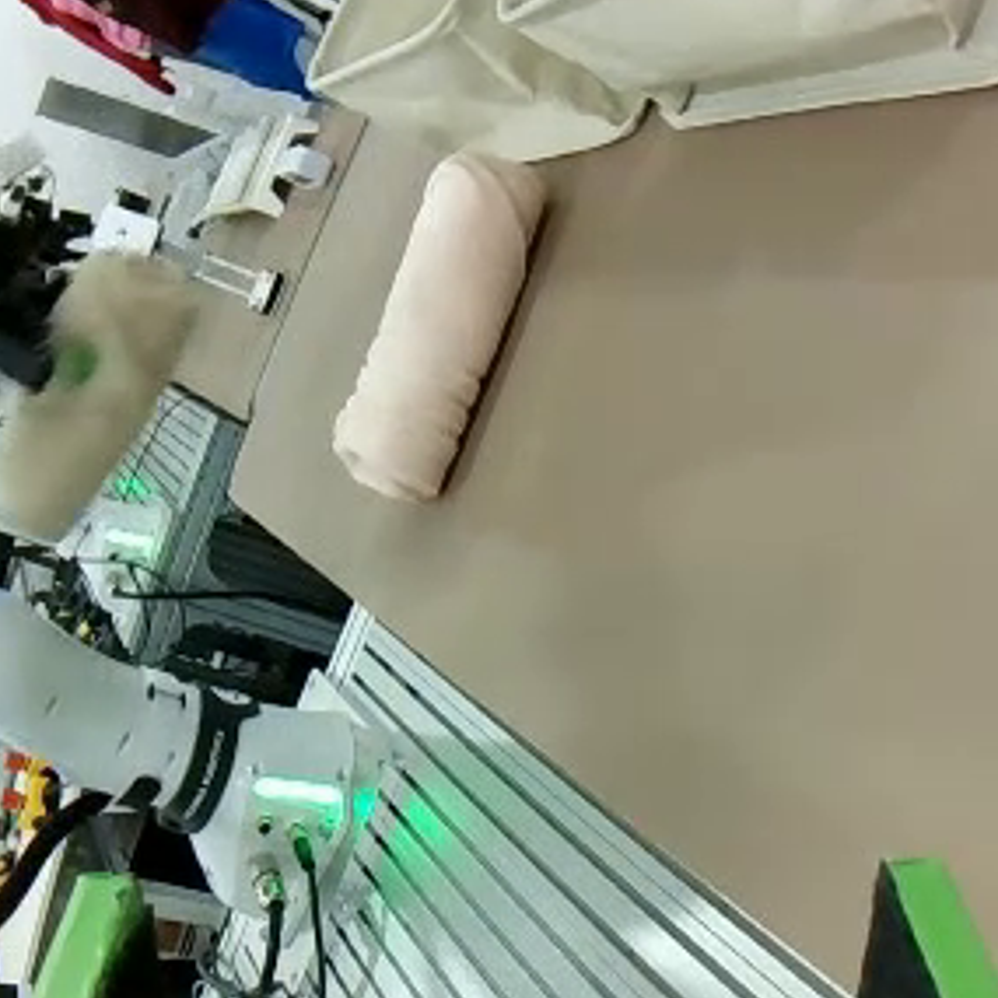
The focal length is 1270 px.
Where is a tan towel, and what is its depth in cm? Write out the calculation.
Pixel: (400, 425)
Opposite edges: (376, 492), (502, 161)
Size in the image = sqrt((502 - 376)**2 + (492 - 161)**2) = 354 px
True size ~ 21.5 cm
Depth = focal length * true size / size in the image = 1270 * 21.5 / 354 = 77.1 cm
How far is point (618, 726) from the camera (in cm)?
54.9
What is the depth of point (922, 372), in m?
0.452
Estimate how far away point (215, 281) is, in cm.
231.1
